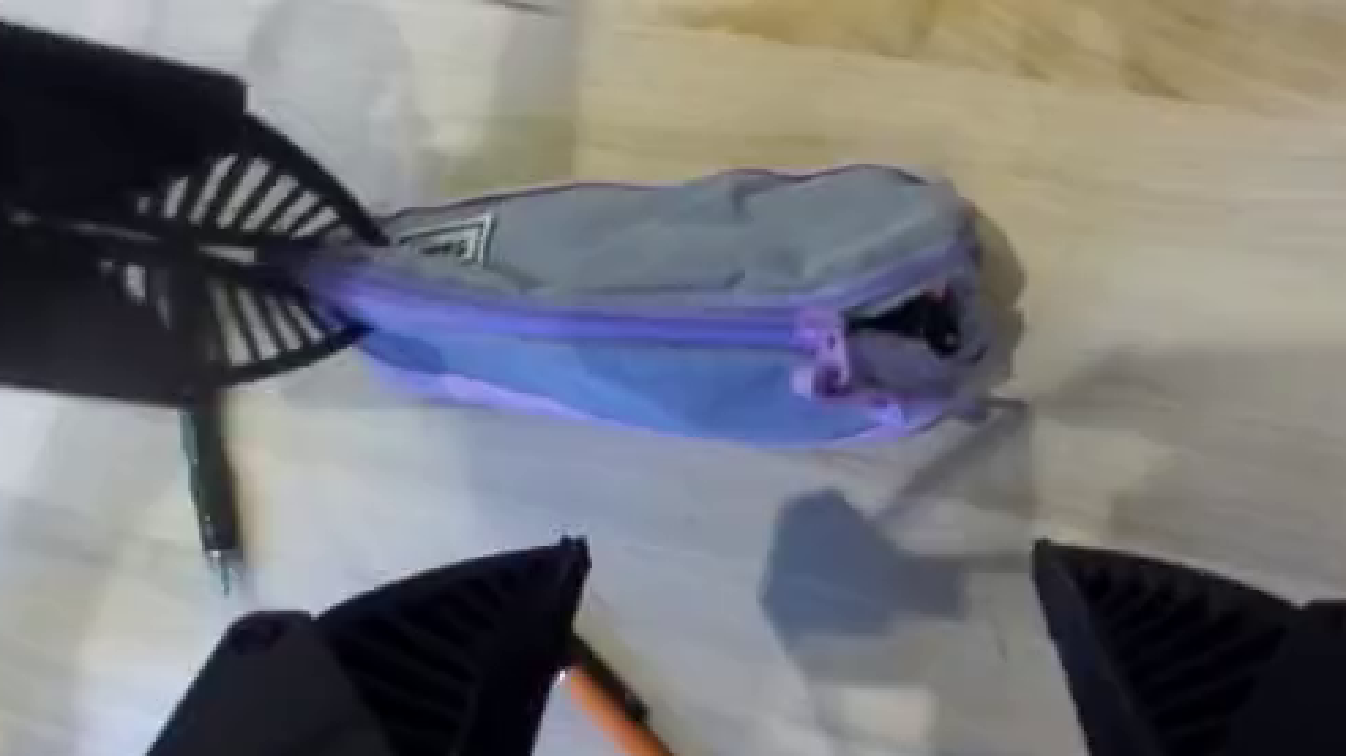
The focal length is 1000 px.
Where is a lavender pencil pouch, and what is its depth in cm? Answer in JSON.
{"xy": [738, 304], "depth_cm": 25.3}
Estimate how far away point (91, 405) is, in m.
0.411
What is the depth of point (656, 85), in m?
0.349
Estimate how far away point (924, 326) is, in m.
0.275
